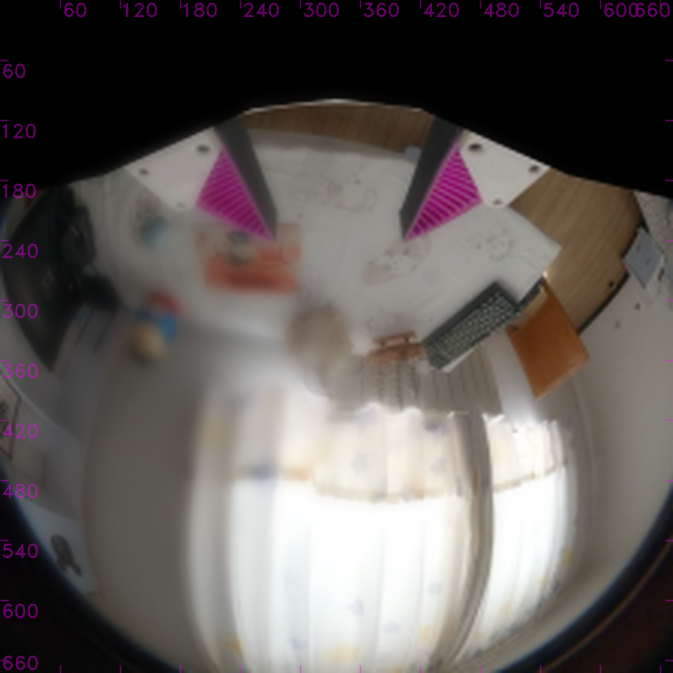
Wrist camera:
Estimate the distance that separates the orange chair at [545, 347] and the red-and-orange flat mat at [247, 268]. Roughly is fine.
1.11 metres

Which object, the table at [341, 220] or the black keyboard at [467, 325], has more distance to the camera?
the black keyboard

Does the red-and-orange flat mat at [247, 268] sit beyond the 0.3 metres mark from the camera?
yes

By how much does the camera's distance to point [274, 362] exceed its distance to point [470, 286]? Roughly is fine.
0.46 metres

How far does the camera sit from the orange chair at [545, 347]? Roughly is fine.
0.81 metres

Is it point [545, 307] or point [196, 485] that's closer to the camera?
point [196, 485]

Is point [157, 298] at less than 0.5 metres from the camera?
no

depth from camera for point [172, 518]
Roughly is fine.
0.58 metres

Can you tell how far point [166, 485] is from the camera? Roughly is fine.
0.64 metres

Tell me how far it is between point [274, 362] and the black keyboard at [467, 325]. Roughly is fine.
0.74 metres

